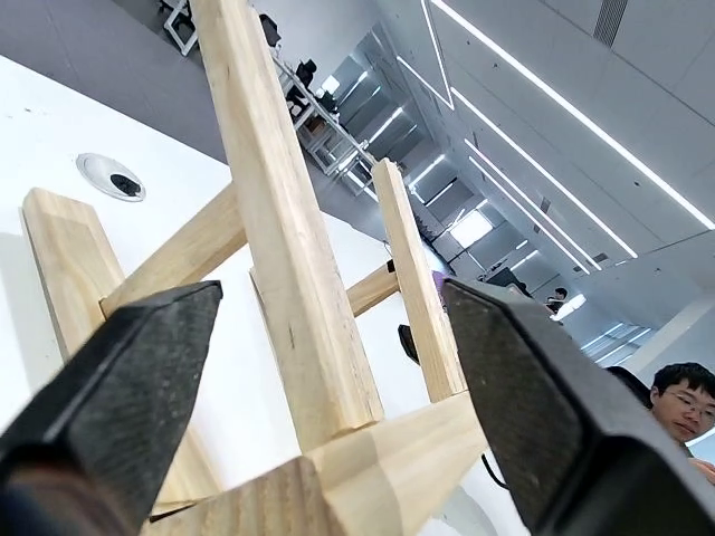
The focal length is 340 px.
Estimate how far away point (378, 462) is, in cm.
8.2
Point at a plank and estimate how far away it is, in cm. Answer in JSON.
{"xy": [436, 345], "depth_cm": 23.4}
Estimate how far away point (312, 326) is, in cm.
10.0
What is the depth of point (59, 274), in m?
0.19
